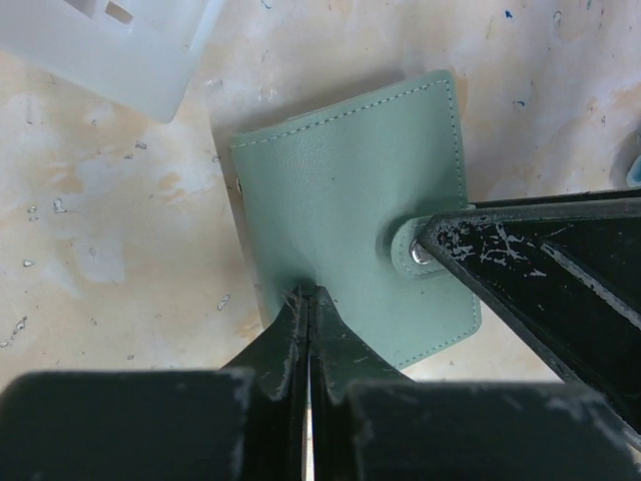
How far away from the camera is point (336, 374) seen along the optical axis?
0.081 metres

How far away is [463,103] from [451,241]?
62mm

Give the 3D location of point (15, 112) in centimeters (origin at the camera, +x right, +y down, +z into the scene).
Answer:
(-8.0, -3.3, 11.0)

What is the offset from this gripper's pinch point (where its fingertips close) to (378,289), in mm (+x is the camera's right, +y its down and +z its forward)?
(24, -2, 5)

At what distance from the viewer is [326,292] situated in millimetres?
144

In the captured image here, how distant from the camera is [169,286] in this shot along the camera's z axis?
5.53 inches

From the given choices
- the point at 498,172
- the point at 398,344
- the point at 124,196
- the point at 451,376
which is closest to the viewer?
the point at 124,196

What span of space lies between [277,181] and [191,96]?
0.036 meters

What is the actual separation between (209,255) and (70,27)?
0.286 ft

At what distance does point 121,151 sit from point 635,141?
9.17 inches

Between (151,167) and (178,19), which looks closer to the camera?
(178,19)

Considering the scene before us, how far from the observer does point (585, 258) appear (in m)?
0.121

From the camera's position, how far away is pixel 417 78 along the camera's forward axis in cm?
13.9

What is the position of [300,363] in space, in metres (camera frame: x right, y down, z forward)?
(-0.004, 0.025, 0.089)

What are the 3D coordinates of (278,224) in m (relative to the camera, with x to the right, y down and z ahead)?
(-0.013, -0.005, 0.136)

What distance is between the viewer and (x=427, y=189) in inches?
5.87

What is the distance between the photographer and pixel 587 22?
0.181 meters

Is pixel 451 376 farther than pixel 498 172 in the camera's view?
Yes

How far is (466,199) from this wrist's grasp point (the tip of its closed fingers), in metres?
0.066

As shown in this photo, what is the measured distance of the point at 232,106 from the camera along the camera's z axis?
0.132 metres

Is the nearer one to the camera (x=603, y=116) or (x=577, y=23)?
(x=577, y=23)

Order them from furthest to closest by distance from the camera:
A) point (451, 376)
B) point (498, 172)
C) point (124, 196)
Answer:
point (451, 376)
point (498, 172)
point (124, 196)

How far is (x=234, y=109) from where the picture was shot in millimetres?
133

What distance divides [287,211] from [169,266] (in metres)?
0.042

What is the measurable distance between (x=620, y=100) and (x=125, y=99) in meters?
0.217

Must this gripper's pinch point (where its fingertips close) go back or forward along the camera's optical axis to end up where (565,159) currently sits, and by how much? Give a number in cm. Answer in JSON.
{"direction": "forward", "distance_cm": 5.0}

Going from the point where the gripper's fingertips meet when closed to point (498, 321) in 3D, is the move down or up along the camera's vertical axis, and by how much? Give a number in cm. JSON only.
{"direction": "down", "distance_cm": 2.0}
